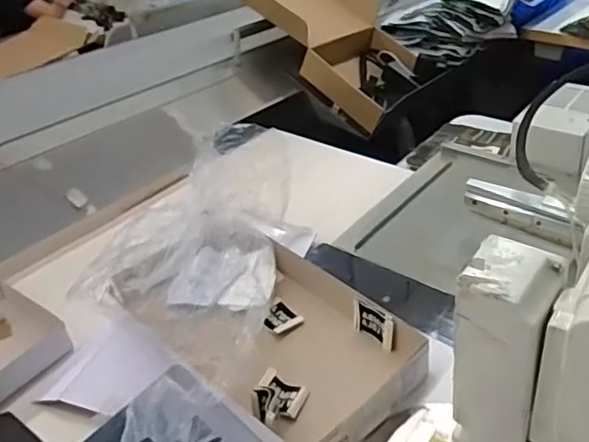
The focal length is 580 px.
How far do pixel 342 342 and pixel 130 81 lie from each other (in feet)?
4.255

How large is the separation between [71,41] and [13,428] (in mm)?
1621

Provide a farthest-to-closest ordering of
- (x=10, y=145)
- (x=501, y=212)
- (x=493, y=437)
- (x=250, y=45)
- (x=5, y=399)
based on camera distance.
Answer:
1. (x=250, y=45)
2. (x=10, y=145)
3. (x=501, y=212)
4. (x=5, y=399)
5. (x=493, y=437)

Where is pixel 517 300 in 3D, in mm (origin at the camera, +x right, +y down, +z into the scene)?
(108, 37, 280)

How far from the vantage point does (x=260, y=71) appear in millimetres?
1575

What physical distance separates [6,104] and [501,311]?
1.512 metres

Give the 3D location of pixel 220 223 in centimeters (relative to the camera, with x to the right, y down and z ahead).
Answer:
(-8.7, -0.1, 71.5)

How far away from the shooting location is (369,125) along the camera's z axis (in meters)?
1.446

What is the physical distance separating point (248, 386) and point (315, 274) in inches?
6.58

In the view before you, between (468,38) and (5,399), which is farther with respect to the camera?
(468,38)

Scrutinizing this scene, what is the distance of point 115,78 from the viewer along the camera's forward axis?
1.691 m

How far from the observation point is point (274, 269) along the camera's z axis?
0.676m

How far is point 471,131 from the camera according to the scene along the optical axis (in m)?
1.194

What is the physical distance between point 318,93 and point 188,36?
0.472 meters

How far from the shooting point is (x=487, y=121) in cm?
128.8

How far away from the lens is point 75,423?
0.587 metres

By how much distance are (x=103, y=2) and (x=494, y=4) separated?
5.271 feet

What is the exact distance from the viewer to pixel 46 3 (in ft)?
8.220

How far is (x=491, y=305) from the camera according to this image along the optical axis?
0.949 ft

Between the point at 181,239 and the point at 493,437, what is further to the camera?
the point at 181,239

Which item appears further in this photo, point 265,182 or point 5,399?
point 265,182

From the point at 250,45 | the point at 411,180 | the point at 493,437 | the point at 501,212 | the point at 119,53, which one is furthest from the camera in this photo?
the point at 119,53

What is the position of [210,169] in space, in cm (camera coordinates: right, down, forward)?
(-9.9, -6.4, 70.0)
